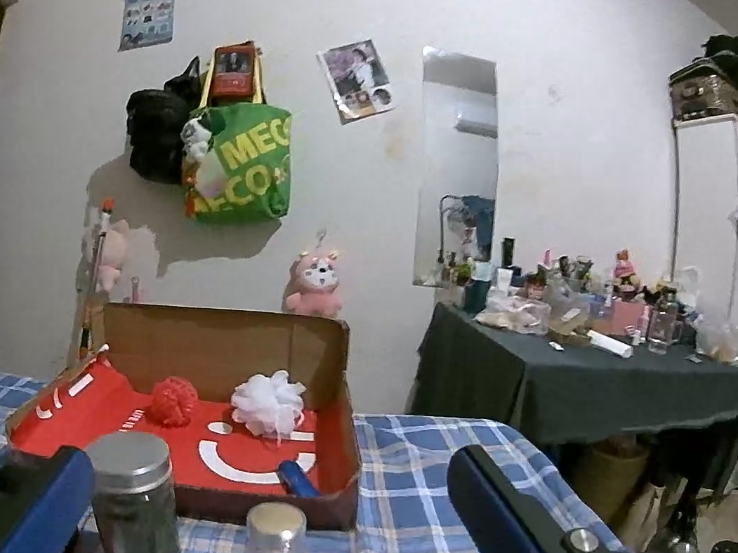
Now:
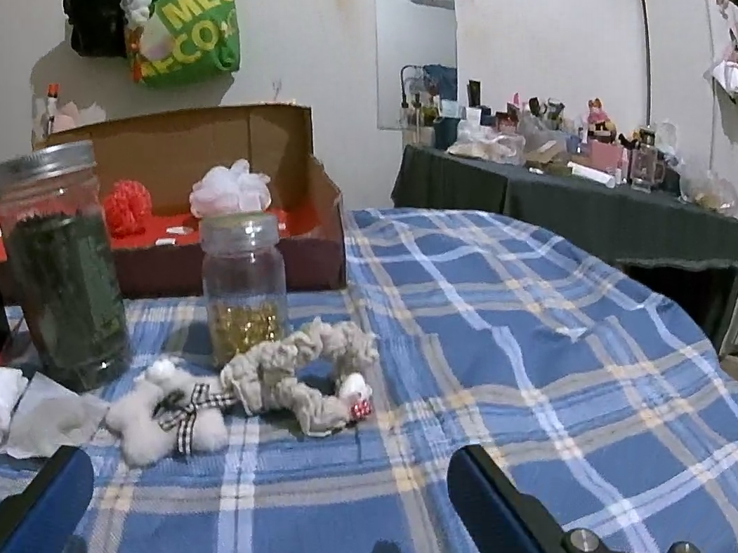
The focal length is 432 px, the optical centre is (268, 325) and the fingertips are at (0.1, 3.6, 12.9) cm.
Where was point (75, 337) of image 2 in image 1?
out of view
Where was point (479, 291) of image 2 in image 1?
[463, 536]
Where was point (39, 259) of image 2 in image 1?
[120, 513]
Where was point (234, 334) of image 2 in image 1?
out of view
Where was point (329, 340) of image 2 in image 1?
out of view
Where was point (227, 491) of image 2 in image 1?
out of view
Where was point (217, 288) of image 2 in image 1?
[254, 547]
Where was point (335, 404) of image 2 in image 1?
out of view
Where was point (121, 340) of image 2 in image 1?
out of view
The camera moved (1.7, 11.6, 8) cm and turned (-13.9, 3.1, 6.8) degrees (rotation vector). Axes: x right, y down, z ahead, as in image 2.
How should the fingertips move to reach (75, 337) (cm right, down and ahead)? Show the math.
Match in image 1: out of view, so can't triangulate
Depth by eye ≈ 20.7 cm
Right of the camera ≈ -10.0 cm
Down from the camera ≈ 0.6 cm
From the fingertips = (right, down, depth) - fingertips = (-10.0, 0.6, 20.7) - (0.1, 3.6, 12.9) = (-10.1, -3.0, 7.8) cm
Would the fingertips close on that exact spot? no
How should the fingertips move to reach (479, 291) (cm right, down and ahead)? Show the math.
Match in image 1: (463, 536)
Lens distortion: too large to triangulate
Depth by eye ≈ 31.3 cm
Right of the camera ≈ 16.7 cm
Down from the camera ≈ -2.7 cm
From the fingertips = (right, down, depth) - fingertips = (16.7, -2.7, 31.3) - (0.1, 3.6, 12.9) = (16.6, -6.3, 18.4) cm
Would the fingertips close on that exact spot? no
